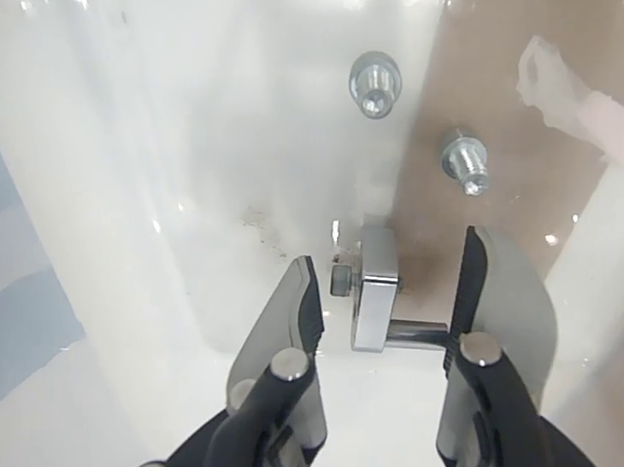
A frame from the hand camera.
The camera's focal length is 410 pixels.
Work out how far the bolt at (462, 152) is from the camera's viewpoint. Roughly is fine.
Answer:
4 inches
